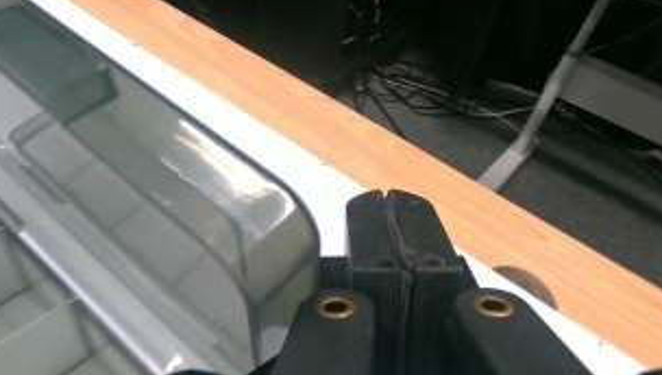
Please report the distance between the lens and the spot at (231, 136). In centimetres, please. 33.3
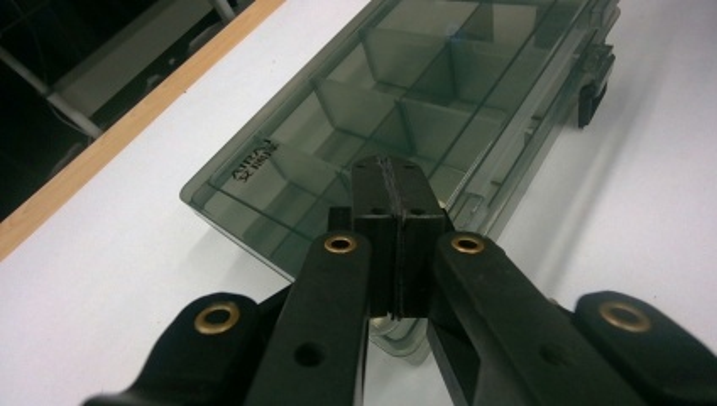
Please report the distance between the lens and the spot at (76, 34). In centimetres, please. 144.0
